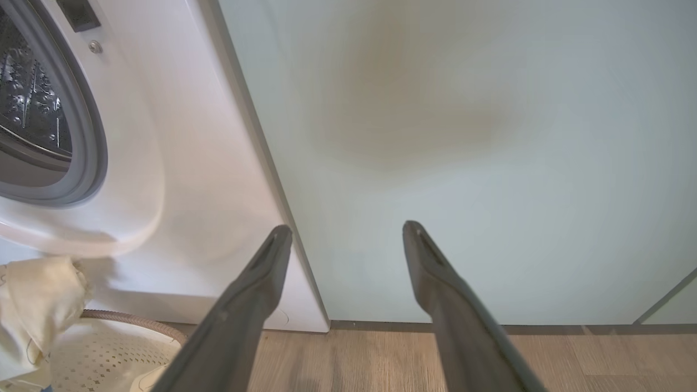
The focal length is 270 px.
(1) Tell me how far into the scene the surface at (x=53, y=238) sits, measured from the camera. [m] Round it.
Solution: 0.35 m
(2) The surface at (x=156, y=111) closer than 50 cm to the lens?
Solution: Yes
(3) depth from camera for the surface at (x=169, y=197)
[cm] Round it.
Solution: 25 cm
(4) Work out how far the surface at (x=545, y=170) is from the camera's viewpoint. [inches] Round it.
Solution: 8 in
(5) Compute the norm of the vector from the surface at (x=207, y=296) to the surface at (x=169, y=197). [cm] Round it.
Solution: 19 cm
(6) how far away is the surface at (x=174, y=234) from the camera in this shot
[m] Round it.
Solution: 0.29 m
